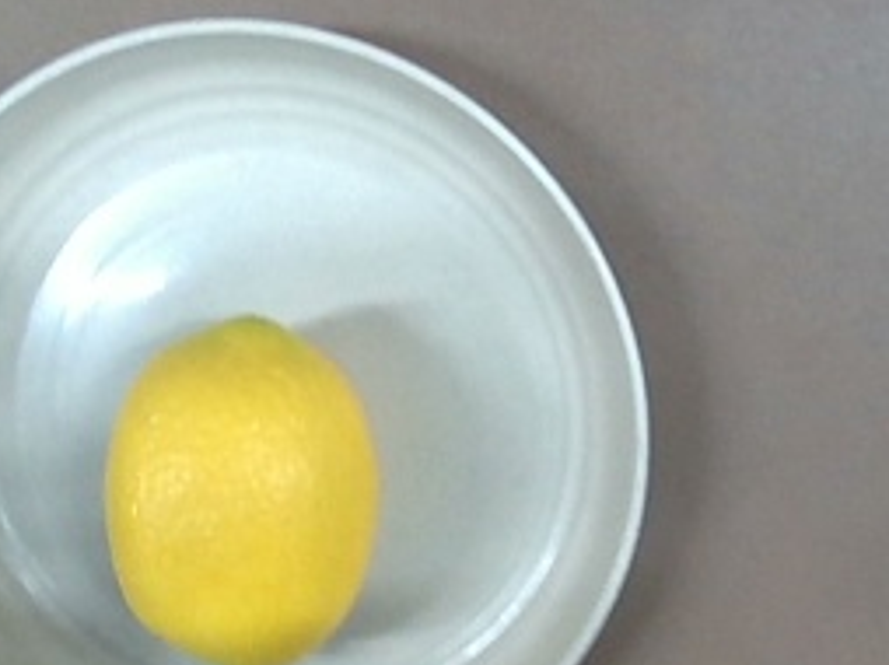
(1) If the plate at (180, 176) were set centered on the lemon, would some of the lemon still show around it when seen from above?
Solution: no
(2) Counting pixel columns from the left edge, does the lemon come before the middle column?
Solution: yes
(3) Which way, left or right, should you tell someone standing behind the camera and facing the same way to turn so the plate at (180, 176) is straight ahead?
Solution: left
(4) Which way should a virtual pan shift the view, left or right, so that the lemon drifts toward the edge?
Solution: right
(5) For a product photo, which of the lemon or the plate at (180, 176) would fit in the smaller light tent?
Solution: the lemon
